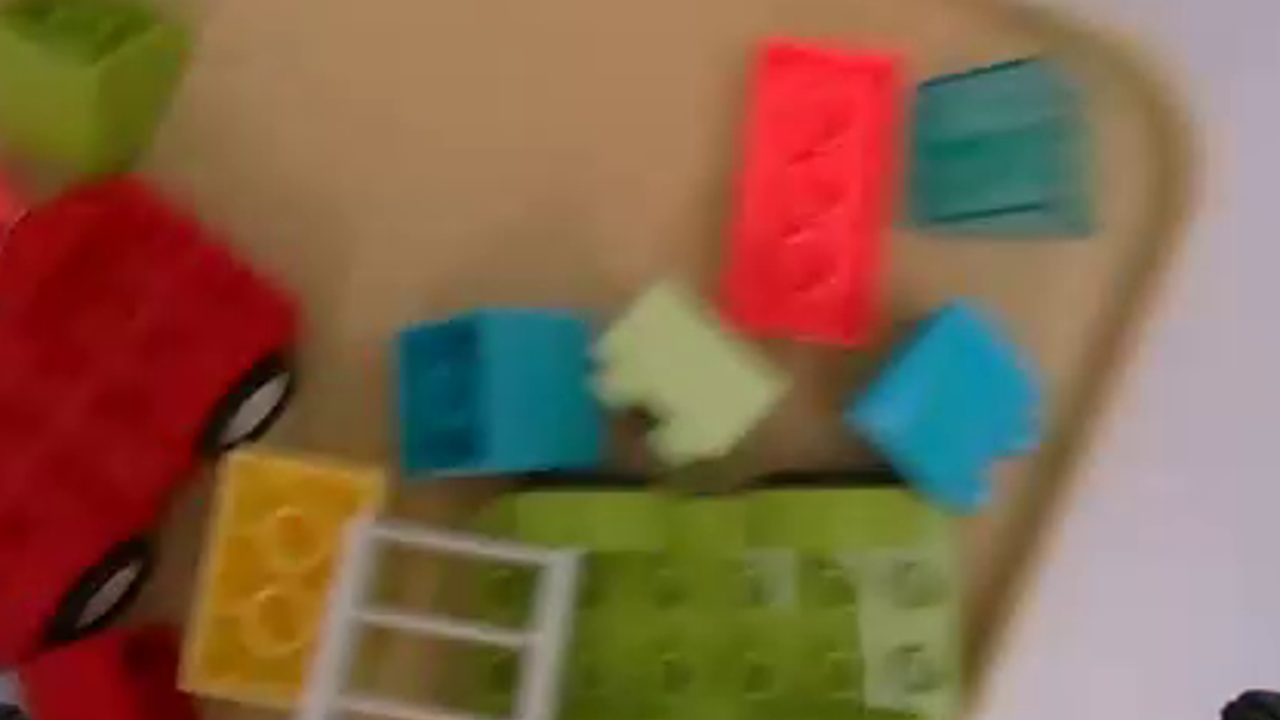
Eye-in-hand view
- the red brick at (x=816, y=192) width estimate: 3.3cm
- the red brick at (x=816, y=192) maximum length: 6.5cm
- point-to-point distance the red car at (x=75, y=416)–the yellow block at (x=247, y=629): 5.5cm
